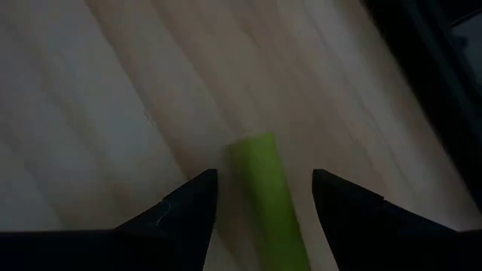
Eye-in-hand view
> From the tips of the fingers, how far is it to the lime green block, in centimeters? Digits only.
0.6
